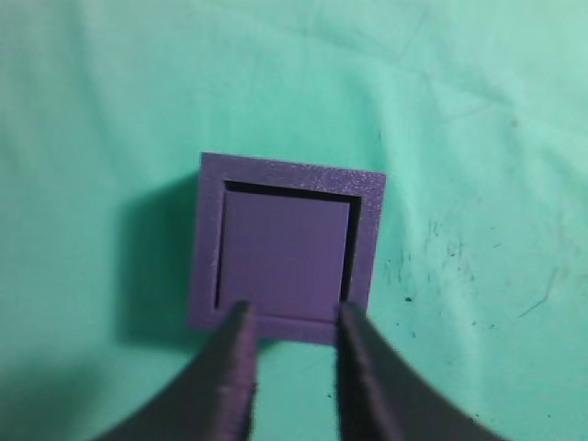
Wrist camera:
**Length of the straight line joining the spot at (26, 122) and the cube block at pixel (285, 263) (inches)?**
Close to 7 inches.

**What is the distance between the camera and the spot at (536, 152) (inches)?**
Looks like 11 inches.

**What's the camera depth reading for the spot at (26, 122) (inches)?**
Maybe 11 inches.

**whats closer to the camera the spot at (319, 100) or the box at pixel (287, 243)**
It's the box at pixel (287, 243).

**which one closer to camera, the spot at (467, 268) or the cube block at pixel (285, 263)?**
The cube block at pixel (285, 263) is closest.

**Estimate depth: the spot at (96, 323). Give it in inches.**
Looks like 11 inches.

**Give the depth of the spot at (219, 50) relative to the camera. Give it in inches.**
Maybe 10 inches.

